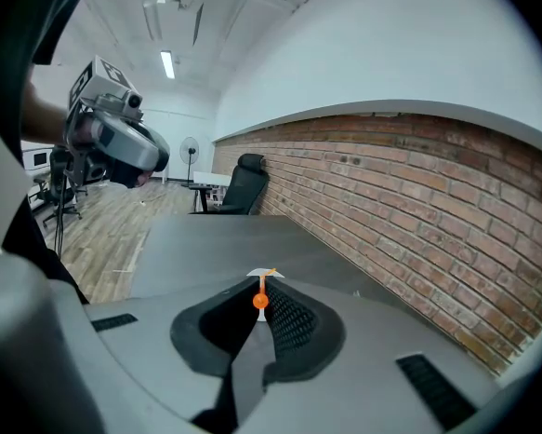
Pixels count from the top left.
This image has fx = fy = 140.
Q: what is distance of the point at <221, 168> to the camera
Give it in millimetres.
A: around 2749 mm
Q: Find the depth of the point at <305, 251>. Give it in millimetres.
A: around 615 mm
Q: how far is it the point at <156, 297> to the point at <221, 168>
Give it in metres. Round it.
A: around 2.88 m
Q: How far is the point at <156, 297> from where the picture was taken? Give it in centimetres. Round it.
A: around 25 cm
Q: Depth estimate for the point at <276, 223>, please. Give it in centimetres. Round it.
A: around 83 cm
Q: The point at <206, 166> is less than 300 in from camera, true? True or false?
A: true
